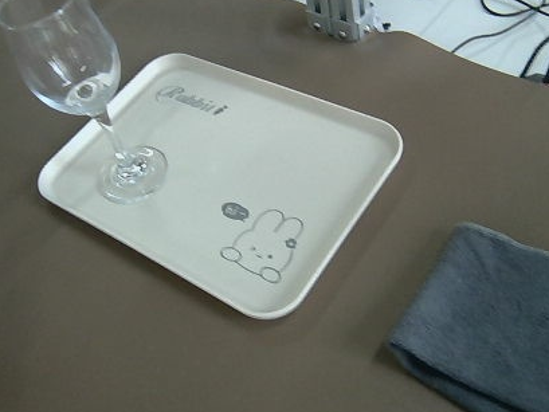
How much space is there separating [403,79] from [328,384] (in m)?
0.320

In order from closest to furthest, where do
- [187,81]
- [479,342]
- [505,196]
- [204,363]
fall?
[479,342] < [204,363] < [505,196] < [187,81]

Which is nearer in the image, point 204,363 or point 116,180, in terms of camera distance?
point 204,363

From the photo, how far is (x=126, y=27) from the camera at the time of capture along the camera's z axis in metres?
0.751

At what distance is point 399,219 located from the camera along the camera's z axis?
518mm

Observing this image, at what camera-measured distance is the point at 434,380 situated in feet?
1.388

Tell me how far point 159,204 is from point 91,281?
0.298 feet

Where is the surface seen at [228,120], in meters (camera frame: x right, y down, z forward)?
(-0.046, -0.086, 0.619)

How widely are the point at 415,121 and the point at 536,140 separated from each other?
105mm

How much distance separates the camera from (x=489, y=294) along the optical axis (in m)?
0.446

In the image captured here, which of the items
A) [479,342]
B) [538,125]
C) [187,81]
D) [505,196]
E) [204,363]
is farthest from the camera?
[187,81]

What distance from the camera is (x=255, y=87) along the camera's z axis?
638 mm

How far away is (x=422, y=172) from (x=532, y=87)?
14.2cm

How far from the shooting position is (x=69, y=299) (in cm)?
52.2

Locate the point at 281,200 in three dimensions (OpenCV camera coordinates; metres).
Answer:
(0.006, -0.005, 0.545)

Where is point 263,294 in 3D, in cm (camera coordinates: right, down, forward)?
(-0.9, 7.0, 49.0)

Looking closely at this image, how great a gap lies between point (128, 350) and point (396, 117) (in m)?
0.320

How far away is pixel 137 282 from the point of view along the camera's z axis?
521mm

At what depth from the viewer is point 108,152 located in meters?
0.626

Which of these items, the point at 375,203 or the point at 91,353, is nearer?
the point at 91,353

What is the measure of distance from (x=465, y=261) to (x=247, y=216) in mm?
184

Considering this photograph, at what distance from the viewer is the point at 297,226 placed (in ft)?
1.725

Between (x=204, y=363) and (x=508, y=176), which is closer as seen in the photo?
(x=204, y=363)
